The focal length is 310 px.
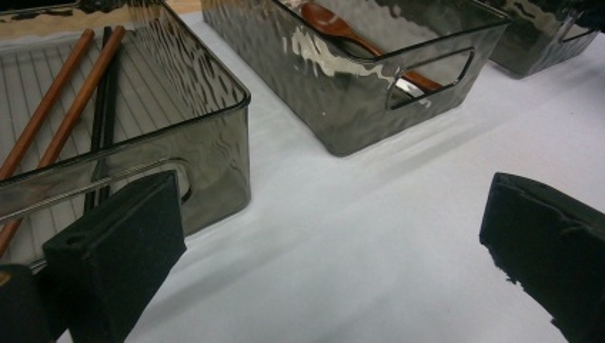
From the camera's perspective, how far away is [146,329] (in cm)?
14.1

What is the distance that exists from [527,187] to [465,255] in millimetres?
122

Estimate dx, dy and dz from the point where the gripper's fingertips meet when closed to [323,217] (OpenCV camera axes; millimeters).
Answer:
(3, 20, 76)

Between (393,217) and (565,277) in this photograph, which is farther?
(393,217)

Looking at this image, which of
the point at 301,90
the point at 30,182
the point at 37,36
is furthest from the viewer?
the point at 37,36

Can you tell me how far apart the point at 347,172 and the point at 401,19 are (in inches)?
7.48

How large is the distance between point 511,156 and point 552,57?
0.176m

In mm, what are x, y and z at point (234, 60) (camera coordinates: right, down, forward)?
(-65, -106, 296)

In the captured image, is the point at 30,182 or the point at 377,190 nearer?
the point at 30,182

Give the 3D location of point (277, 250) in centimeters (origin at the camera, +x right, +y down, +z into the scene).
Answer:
(-1.4, 4.4, 17.2)

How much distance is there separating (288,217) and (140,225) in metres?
0.122

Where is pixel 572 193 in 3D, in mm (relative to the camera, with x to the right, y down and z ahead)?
(194, 16, 221)

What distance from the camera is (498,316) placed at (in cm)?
15.9

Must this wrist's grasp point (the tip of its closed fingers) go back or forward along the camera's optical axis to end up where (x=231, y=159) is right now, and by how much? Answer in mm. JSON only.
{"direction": "forward", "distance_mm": 38}

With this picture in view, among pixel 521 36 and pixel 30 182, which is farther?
pixel 521 36

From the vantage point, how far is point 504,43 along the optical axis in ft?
1.042

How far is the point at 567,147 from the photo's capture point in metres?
0.255

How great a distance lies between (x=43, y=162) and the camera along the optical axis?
18.4 cm

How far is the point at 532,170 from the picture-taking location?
0.767ft

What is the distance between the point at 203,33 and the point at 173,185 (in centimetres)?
29.7

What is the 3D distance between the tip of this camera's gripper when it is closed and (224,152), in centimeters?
5.8

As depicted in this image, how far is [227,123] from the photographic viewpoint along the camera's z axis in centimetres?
13.4

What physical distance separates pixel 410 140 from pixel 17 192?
0.230m

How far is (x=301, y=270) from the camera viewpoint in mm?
166

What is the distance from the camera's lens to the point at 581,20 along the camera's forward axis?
303 millimetres

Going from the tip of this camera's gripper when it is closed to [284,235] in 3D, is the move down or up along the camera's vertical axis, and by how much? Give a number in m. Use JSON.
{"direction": "down", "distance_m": 0.029}

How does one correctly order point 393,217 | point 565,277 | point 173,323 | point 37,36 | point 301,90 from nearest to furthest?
point 565,277, point 173,323, point 393,217, point 301,90, point 37,36
